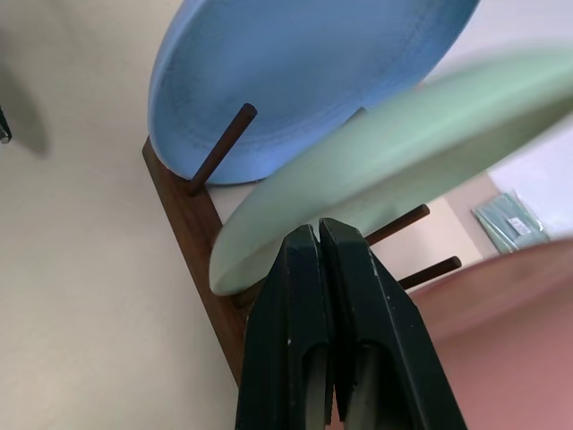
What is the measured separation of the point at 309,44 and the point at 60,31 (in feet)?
0.653

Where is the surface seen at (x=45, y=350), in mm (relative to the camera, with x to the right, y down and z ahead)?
(-115, 66, 169)

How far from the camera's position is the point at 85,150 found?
23.0 centimetres

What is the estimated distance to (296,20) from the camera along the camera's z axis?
0.550 feet

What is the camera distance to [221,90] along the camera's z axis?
0.187 meters

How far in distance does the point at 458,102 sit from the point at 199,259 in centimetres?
16.7

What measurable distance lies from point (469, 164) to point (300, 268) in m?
0.160

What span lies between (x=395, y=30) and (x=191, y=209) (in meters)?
0.165

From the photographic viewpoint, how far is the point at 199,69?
0.161 meters

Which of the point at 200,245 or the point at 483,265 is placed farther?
the point at 200,245

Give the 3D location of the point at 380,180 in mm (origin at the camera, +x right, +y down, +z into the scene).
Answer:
(26, -9, 93)

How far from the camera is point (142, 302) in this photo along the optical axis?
0.205m

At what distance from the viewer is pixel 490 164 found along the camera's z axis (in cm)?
19.5

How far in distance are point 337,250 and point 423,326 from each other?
0.021 metres

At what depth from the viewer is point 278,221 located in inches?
3.95

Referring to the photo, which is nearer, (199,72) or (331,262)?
(331,262)

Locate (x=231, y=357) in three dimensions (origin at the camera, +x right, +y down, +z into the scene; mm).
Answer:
(-30, 84, 208)

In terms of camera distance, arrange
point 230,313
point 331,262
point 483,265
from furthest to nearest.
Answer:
point 230,313
point 483,265
point 331,262

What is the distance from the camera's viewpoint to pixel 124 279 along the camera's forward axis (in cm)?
20.6

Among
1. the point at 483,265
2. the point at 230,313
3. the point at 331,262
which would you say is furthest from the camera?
the point at 230,313

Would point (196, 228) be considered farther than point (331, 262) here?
Yes

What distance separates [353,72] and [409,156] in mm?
157

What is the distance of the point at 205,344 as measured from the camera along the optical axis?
211mm
